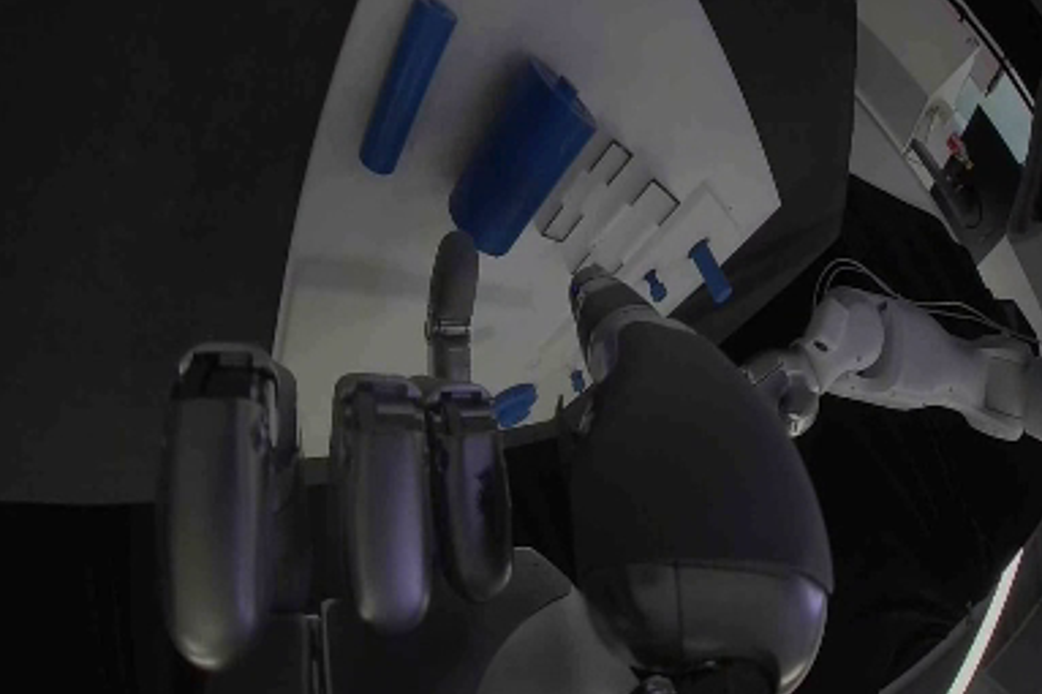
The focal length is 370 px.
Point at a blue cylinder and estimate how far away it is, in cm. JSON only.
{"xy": [542, 123], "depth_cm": 11.2}
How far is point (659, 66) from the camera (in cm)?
14.0
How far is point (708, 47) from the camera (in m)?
0.140
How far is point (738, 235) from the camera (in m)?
0.306
